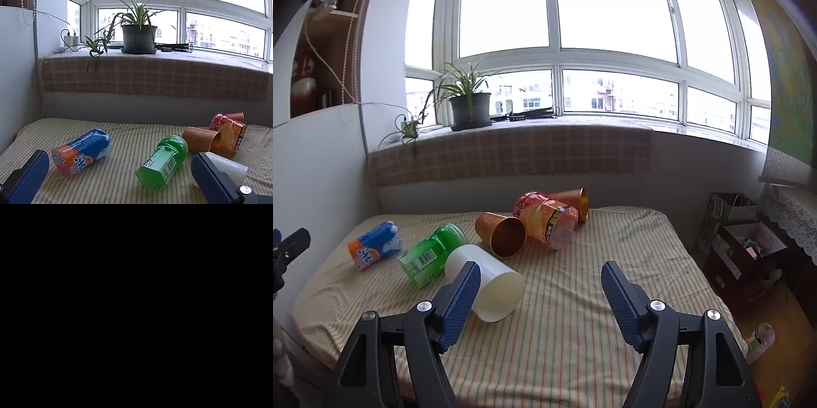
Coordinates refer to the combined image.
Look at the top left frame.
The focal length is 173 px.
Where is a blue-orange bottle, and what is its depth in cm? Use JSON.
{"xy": [82, 152], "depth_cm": 31.1}
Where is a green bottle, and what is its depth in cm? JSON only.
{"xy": [162, 163], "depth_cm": 27.4}
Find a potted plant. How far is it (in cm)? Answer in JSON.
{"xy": [138, 38], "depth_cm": 60.9}
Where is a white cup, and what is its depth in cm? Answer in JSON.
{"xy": [229, 168], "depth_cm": 22.7}
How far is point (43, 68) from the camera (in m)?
0.593
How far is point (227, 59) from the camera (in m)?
0.668
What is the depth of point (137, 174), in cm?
28.9
